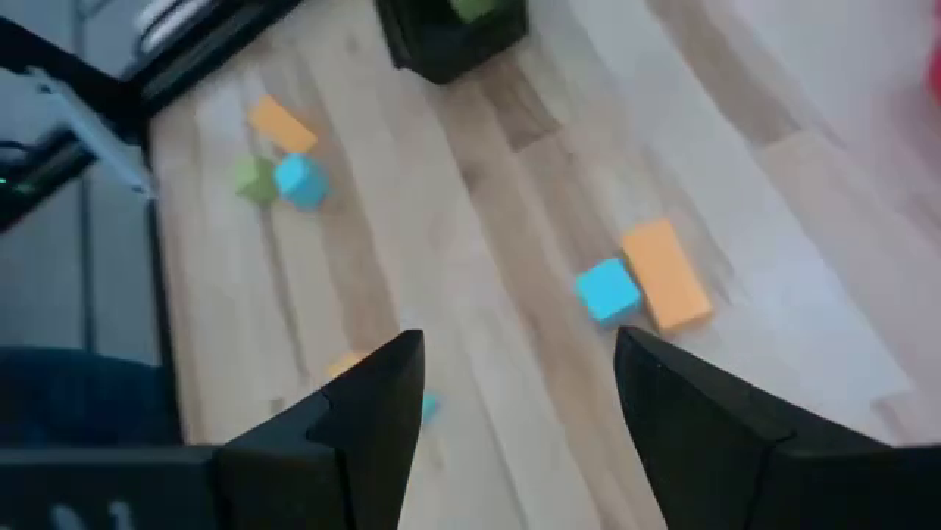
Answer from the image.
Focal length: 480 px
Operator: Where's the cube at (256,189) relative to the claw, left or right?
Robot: Left
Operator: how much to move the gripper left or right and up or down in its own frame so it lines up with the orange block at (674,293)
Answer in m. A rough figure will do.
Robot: 0.10 m to the right, 0.05 m down
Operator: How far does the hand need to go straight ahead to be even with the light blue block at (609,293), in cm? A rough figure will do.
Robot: Roughly 16 cm
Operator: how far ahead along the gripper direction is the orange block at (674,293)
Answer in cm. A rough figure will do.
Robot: Roughly 14 cm
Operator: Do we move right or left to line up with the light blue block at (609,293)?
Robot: Right
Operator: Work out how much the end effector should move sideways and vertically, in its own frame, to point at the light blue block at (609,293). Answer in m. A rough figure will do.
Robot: 0.07 m to the right, 0.05 m down
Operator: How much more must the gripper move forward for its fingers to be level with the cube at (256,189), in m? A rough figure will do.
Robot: Roughly 0.33 m
